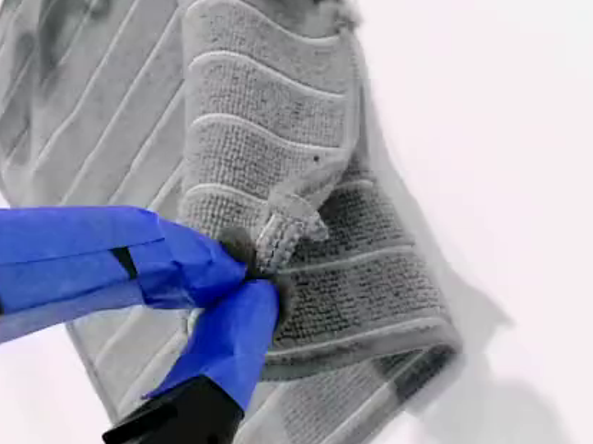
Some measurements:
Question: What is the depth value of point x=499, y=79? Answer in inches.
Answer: 7.5 inches

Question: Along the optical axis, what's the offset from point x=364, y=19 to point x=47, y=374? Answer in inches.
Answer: 4.5 inches

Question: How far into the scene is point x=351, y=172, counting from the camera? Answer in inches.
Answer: 7.6 inches

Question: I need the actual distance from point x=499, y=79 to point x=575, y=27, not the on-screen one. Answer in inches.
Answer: 1.0 inches

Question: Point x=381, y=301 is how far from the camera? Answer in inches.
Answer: 7.1 inches

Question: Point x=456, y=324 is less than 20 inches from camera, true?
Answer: yes

